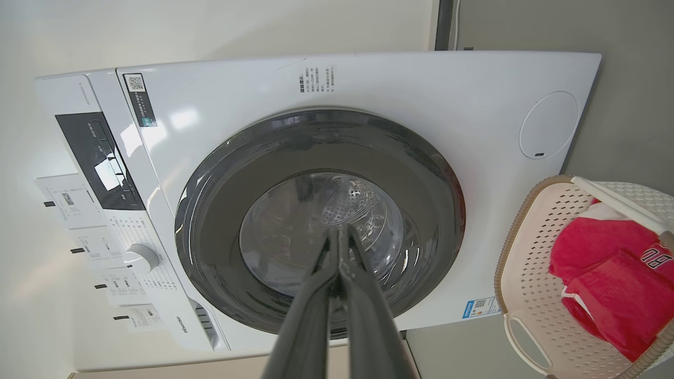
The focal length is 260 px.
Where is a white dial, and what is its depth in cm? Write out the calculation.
Position in the image: (141, 257)
Opposite edges: (129, 248), (151, 270)
Apparent size = √((151 - 129)² + (270 - 248)²) = 31 px
Actual size ≈ 5.5 cm
Distance = focal length · actual size / apparent size = 260 · 5.5 / 31 = 46.1 cm
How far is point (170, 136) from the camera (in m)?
0.36
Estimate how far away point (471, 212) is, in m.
0.45
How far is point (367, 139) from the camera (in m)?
0.34
